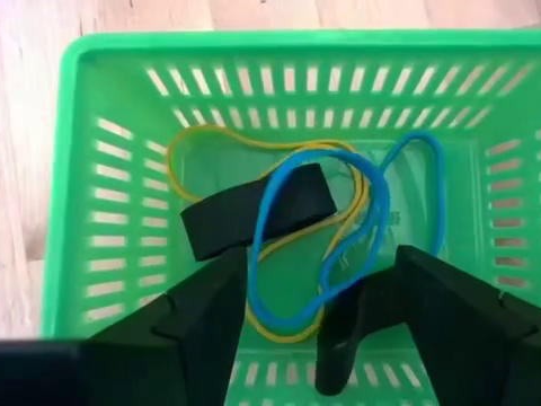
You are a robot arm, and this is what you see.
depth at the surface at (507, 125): 127 millimeters
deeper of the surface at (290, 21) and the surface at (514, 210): the surface at (290, 21)
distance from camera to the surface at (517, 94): 114 millimeters
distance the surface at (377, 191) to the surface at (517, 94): 57 millimeters
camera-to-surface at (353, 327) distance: 115 millimeters
